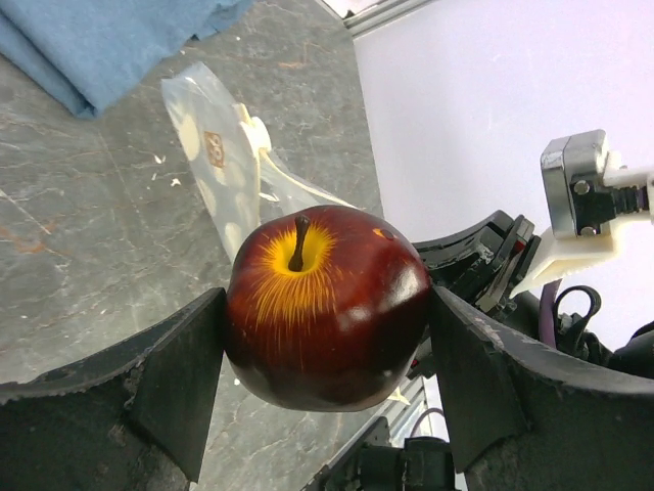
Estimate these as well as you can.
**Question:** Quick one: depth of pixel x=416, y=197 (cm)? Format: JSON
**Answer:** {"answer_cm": 79.7}

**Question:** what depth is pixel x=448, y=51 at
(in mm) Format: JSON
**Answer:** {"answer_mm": 757}

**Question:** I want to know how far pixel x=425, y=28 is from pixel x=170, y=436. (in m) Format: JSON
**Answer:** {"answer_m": 0.857}

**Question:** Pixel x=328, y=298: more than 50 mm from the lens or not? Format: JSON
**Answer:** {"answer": true}

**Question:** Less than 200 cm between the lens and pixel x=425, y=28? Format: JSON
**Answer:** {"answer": true}

